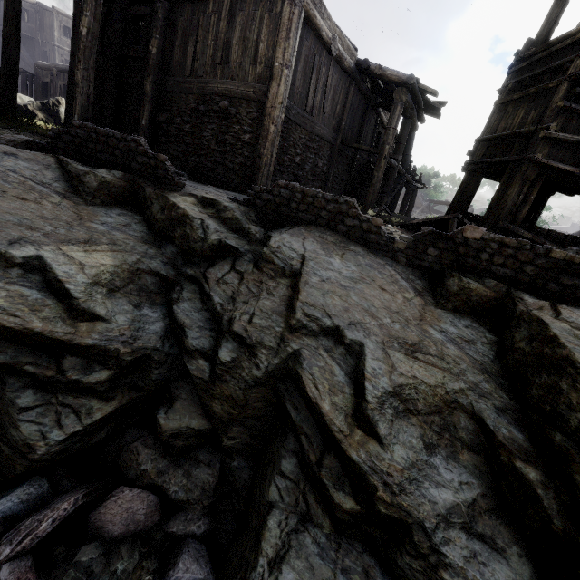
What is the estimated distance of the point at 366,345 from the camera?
13.9 ft

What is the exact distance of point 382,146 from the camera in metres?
11.5

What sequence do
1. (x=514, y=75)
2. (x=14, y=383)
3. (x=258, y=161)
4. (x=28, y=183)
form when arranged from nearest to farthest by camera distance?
(x=14, y=383) < (x=28, y=183) < (x=258, y=161) < (x=514, y=75)

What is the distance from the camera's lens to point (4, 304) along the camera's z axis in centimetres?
391

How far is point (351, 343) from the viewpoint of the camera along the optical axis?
4344mm

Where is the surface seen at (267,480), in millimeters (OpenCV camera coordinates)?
(-329, 2827, 4297)

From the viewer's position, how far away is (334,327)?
4.50 metres

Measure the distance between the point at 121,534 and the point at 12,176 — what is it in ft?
19.5

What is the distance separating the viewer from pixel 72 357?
435 centimetres

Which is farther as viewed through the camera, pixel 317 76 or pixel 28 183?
pixel 317 76

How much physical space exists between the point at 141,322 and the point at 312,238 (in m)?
3.51

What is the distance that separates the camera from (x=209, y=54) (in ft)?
28.5

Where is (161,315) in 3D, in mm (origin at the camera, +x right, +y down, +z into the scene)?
(-2444, 492, 5527)

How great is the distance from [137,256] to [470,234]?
613 cm

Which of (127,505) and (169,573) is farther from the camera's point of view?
(127,505)

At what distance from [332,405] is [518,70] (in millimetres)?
13800

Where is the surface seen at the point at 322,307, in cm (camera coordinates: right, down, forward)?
(52, 28, 467)

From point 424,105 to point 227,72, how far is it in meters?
9.46

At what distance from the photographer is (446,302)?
5.02 meters

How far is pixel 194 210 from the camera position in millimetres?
6027

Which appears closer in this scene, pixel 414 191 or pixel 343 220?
pixel 343 220

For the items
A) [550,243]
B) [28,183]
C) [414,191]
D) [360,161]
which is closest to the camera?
[28,183]

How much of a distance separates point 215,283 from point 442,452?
4.50 metres
